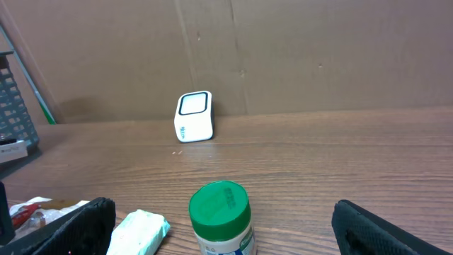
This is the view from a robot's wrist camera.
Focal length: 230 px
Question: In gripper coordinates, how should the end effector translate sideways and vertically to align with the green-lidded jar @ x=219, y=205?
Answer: 6 millimetres left, 104 millimetres down

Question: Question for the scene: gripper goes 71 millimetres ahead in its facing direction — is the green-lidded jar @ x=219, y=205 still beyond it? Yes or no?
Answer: Yes

